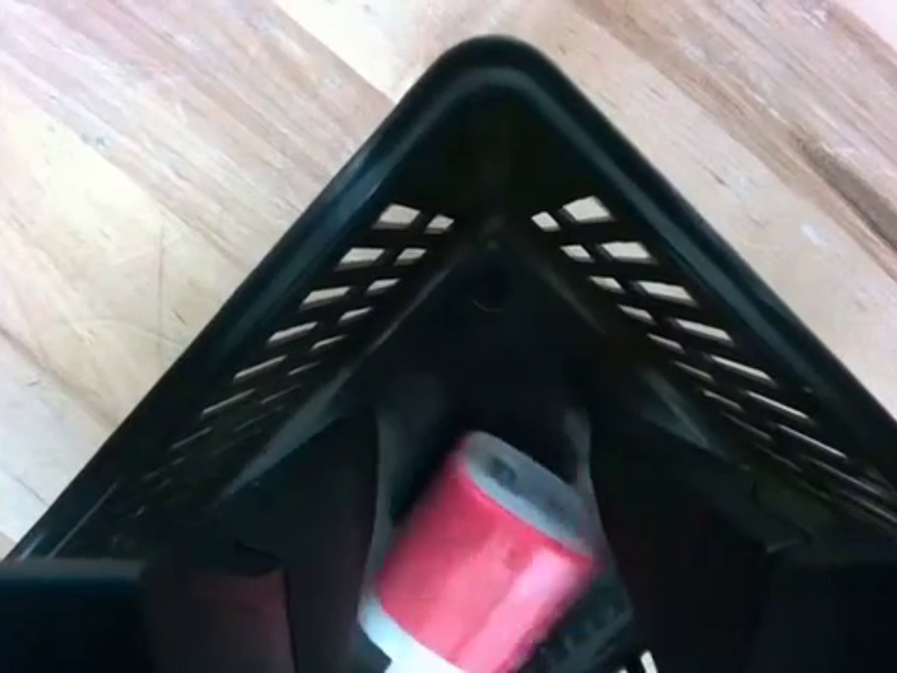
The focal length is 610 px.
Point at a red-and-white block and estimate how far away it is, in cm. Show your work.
Pixel: (490, 550)
Edge pixels: (404, 528), (552, 627)
Span in pixels = √((552 − 404)² + (627 − 528)²) = 178 px
Physical span ≈ 3.0 cm
Depth = focal length × physical span ÷ span in pixels = 610 × 3.0 ÷ 178 = 10.3 cm
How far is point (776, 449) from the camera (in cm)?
10.0
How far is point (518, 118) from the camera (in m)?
0.063
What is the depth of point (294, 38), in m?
0.112
